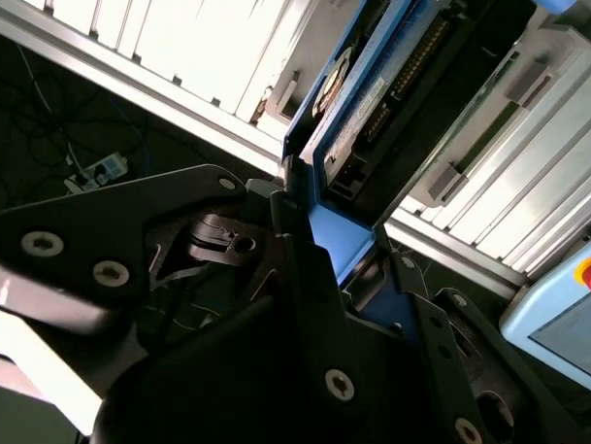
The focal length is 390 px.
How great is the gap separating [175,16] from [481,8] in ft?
0.986

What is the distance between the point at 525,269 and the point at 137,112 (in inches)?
45.76

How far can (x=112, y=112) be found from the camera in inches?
47.94

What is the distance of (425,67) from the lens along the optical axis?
0.113 metres

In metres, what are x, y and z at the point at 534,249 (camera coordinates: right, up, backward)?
(0.273, -0.031, -0.434)

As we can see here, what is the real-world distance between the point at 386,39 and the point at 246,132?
25.8 centimetres

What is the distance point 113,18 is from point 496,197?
41.0 cm

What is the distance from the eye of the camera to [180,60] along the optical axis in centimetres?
34.9

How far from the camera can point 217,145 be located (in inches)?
15.23

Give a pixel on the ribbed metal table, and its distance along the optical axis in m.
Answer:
(200, 51), 0.345 m

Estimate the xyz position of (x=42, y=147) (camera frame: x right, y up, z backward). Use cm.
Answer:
(-84.9, 25.1, -127.5)

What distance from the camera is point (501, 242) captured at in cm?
43.2

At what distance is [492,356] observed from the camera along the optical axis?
0.102 m

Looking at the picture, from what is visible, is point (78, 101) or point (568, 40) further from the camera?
point (78, 101)

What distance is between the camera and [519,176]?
0.393 meters

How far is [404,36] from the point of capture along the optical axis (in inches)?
4.87

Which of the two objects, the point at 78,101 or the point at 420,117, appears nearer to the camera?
the point at 420,117

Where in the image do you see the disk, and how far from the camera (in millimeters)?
(360, 109), 136 millimeters

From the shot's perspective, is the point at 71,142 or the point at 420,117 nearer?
the point at 420,117
